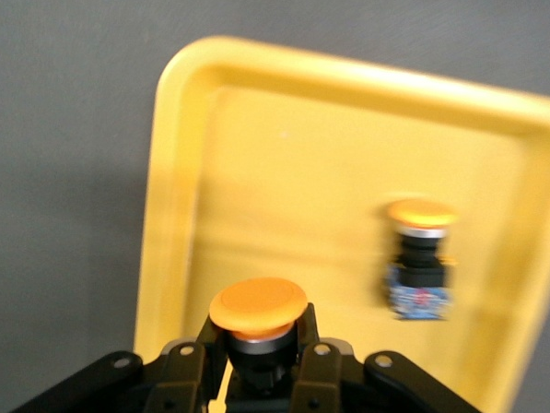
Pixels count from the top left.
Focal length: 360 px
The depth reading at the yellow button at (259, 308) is one hundred thirty-four millimetres.
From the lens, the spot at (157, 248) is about two hundred thirty-six millimetres away.
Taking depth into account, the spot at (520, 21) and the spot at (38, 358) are four hundred thirty-two millimetres apart.
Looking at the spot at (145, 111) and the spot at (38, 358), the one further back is the spot at (38, 358).
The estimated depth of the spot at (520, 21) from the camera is two hundred twenty-three millimetres.
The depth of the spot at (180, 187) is two hundred thirty-three millimetres.
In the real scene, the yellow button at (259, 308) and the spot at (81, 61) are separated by two hundred twelve millimetres, point to point.
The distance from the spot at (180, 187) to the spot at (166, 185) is eleven millimetres.
